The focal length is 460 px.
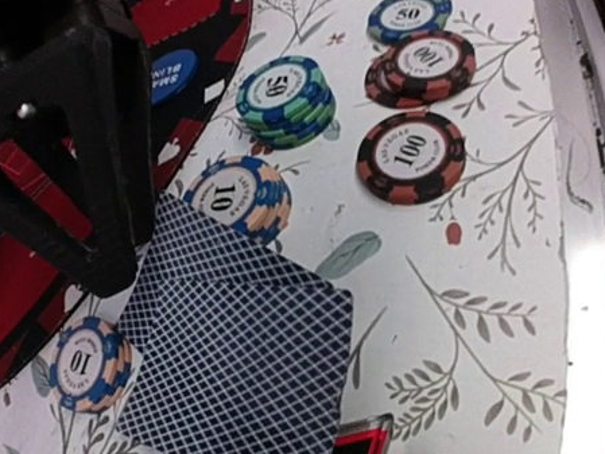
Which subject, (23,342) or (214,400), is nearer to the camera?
(214,400)

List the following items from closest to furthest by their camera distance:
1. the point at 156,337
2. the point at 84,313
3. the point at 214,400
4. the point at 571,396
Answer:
the point at 571,396
the point at 214,400
the point at 156,337
the point at 84,313

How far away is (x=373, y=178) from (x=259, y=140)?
0.197 feet

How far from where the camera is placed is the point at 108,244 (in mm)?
129

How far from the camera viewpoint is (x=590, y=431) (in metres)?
0.108

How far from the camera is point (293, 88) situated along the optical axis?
186mm

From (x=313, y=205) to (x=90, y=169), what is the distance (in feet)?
0.274

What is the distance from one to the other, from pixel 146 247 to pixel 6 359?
0.333ft

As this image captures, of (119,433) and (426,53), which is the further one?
(426,53)

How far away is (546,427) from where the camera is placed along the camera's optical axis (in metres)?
0.104

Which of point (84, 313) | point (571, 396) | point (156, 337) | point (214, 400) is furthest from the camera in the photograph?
point (84, 313)

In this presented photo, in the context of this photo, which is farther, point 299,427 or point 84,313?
point 84,313

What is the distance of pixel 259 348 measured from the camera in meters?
0.138

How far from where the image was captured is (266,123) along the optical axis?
184mm

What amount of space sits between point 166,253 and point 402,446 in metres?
0.110

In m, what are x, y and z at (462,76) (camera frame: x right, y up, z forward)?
(0.062, 0.060, 0.168)

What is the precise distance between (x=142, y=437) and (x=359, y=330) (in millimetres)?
84

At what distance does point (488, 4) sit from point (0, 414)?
31.7cm

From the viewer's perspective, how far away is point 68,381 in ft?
0.533

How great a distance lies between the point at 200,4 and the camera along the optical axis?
0.300m

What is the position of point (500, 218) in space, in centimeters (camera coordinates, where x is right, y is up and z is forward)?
(6.5, 0.3, 14.1)

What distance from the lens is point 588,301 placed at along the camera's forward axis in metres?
0.131

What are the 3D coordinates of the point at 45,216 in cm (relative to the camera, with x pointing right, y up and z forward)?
(-7.7, 0.4, 12.3)
